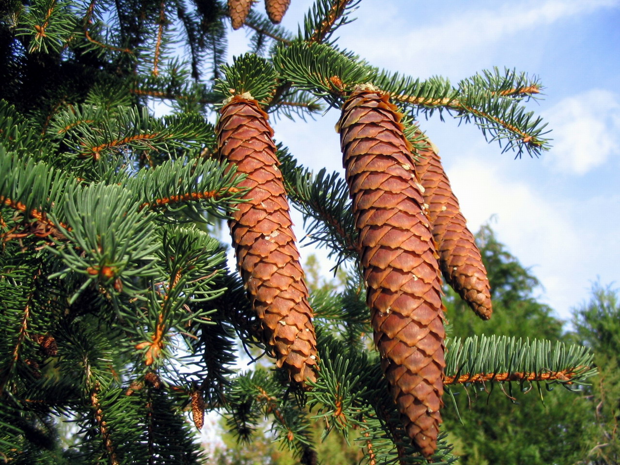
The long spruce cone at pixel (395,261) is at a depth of 248 millimeters.
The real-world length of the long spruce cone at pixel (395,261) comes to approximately 135 millimeters.
